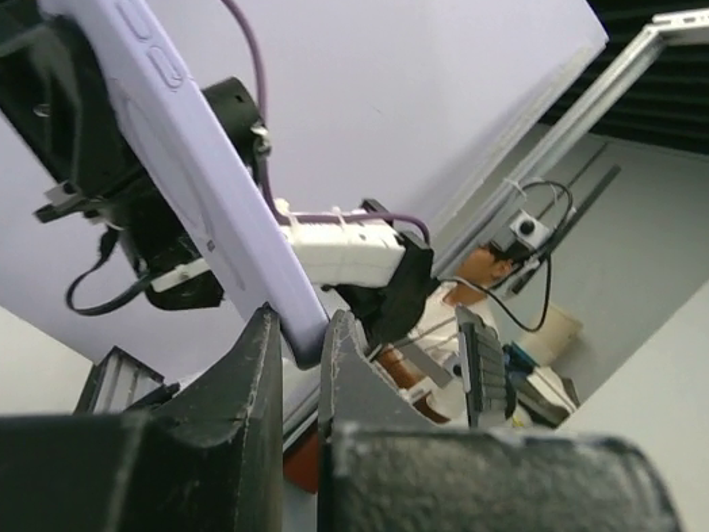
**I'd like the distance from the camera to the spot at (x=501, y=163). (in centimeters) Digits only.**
93.9

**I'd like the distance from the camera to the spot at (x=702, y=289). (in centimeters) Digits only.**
244.6

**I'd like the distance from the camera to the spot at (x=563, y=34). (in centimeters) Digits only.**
89.3

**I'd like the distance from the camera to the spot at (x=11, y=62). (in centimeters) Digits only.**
20.1

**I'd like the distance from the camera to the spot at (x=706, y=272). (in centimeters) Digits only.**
257.4

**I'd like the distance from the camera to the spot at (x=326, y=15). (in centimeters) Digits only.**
75.8

